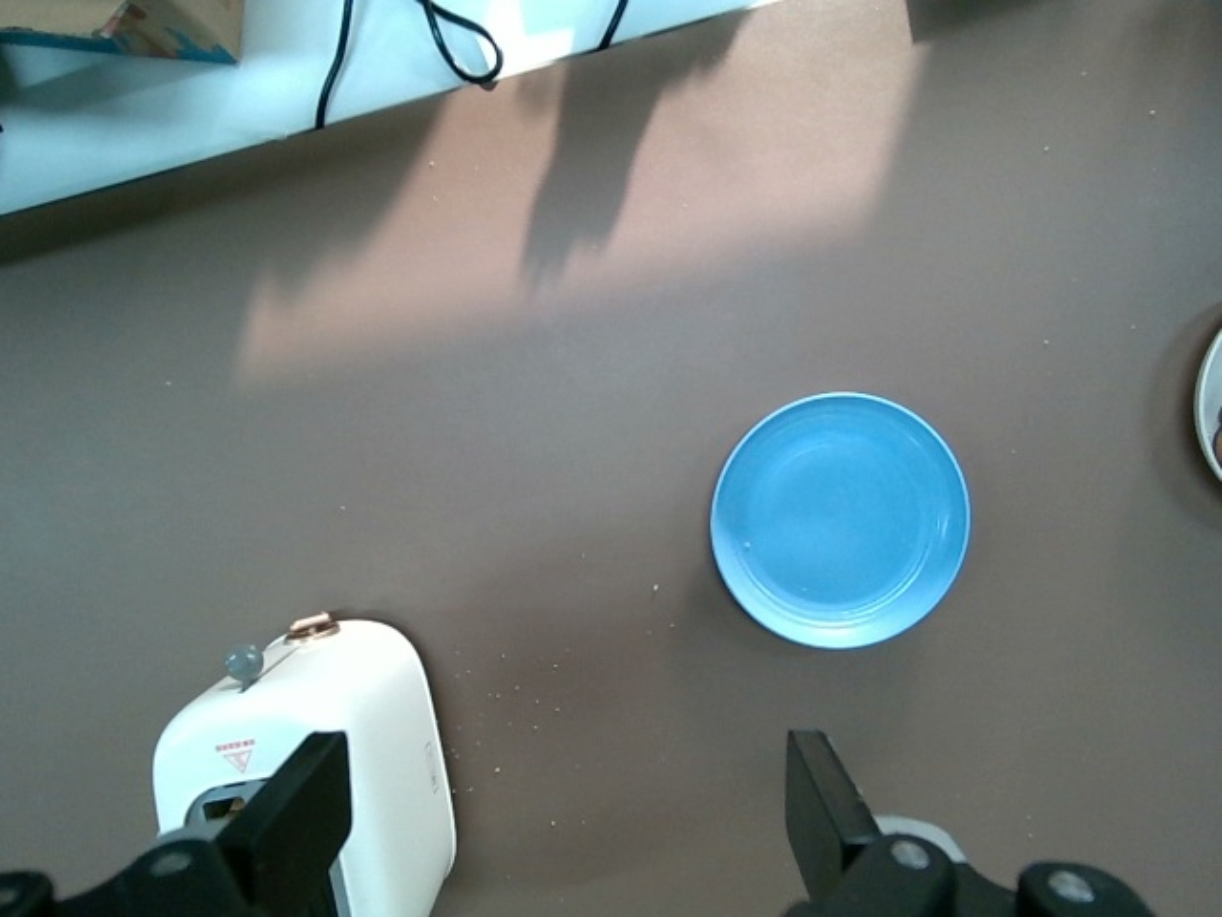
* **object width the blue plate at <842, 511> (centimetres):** 19.7
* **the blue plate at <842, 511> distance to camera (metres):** 0.582
